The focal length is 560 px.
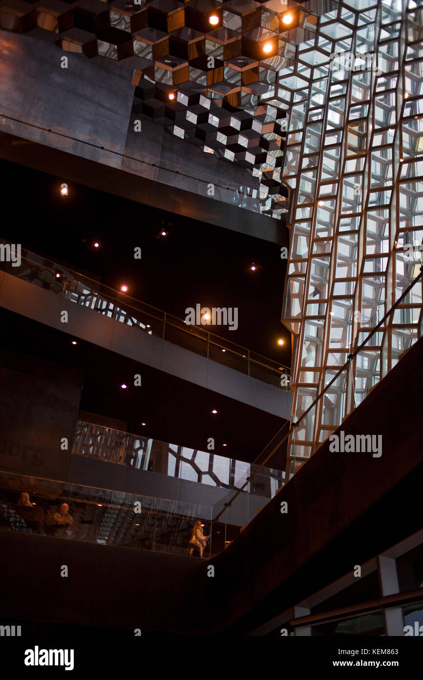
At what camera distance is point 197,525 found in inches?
505

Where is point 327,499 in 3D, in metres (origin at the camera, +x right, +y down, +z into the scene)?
(1.44, 1.97, 6.91)

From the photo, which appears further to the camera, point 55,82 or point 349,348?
point 55,82

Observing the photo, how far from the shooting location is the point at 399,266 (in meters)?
12.5

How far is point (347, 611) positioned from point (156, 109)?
19183 millimetres

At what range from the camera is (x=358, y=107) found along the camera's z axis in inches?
616

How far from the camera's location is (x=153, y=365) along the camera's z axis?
52.3 ft

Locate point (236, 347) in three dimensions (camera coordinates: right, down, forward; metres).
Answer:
(0.83, 0.25, 18.48)

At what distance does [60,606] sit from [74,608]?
0.94ft

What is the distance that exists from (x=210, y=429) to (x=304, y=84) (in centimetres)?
1173

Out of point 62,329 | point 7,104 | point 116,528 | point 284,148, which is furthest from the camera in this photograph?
point 284,148

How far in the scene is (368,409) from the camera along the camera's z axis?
6.32 metres

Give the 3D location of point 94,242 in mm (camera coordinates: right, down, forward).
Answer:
(-3610, -2994, 17188)

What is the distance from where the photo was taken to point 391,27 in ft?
48.0

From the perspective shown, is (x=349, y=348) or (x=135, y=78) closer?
(x=349, y=348)

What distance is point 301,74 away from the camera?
17.3 metres

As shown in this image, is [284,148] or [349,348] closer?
[349,348]

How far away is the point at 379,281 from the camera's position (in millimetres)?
13422

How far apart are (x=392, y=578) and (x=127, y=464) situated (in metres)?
11.6

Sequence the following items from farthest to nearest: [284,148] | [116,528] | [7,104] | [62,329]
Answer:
[284,148] → [7,104] → [62,329] → [116,528]

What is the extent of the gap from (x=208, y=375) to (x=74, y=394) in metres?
4.01

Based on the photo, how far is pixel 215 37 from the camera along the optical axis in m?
14.7

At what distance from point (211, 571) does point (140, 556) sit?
1.53 metres
